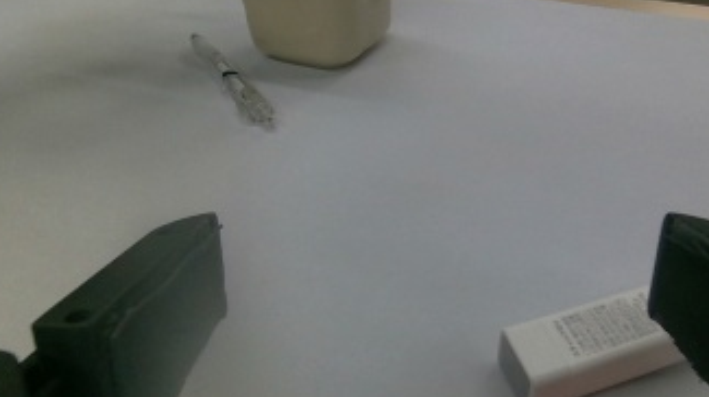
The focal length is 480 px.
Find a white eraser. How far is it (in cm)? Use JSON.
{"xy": [572, 352], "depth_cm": 13.0}
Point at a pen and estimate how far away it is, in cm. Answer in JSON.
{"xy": [249, 97], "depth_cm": 27.3}
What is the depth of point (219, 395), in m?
0.145
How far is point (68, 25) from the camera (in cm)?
38.9
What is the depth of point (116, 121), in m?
0.270
